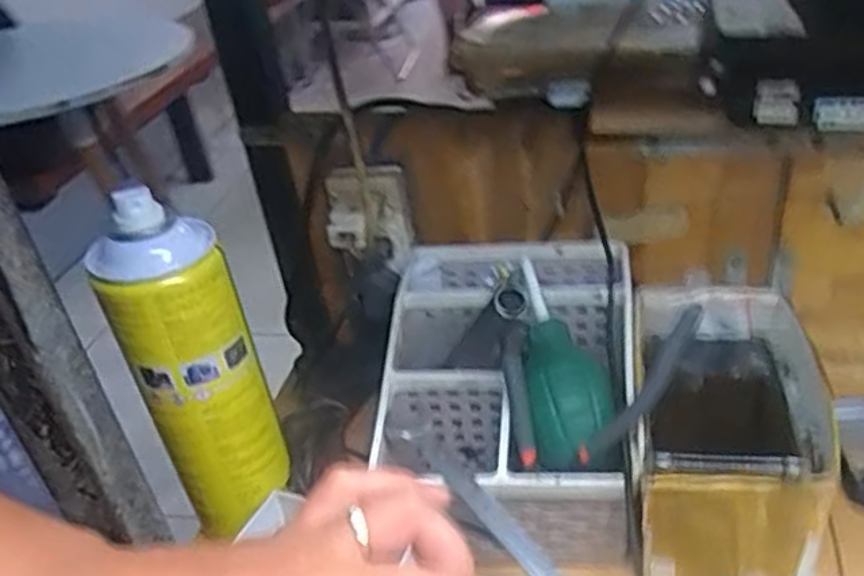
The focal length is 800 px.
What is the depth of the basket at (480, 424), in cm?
52.0
